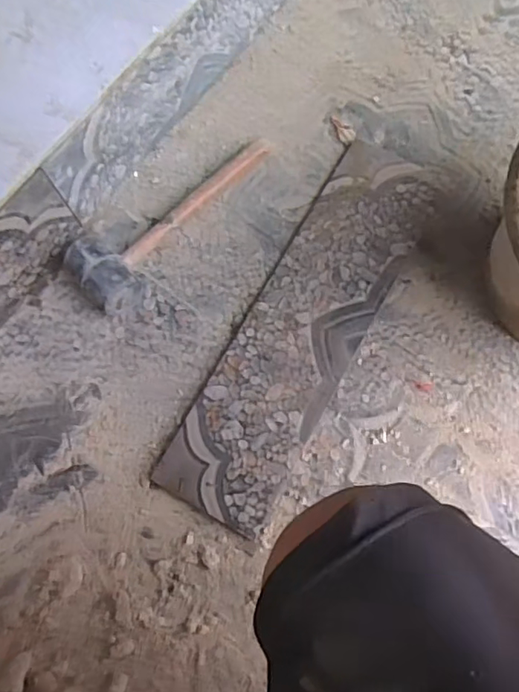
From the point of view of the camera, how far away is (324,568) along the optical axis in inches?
9.83

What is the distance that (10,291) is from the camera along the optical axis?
646 millimetres

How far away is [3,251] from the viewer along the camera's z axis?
59.5 centimetres

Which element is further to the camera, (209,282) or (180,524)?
(209,282)

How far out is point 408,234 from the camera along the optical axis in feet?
2.234

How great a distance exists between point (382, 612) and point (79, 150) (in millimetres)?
552

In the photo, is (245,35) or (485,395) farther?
(245,35)

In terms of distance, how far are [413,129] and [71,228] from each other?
460 millimetres

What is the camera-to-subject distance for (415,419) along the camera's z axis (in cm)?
63.4

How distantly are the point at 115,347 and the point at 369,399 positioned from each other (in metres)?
0.307

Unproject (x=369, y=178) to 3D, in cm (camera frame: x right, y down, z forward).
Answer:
(14.0, -21.2, 69.6)

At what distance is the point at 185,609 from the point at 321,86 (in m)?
0.671

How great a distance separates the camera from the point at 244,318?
2.180ft

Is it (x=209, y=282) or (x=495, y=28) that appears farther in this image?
(x=495, y=28)

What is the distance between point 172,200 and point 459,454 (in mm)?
466

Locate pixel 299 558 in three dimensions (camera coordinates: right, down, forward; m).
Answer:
(0.019, 0.100, 0.260)

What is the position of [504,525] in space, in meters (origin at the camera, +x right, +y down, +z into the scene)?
(0.270, 0.198, 0.605)

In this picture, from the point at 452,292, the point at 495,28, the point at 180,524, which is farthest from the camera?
the point at 495,28

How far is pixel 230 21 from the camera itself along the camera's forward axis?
68.9cm

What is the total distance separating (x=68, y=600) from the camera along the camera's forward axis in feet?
1.912

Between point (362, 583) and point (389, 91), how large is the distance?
0.689m

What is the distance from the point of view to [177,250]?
0.688 m

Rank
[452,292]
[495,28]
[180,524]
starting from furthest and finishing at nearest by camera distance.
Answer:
1. [495,28]
2. [452,292]
3. [180,524]
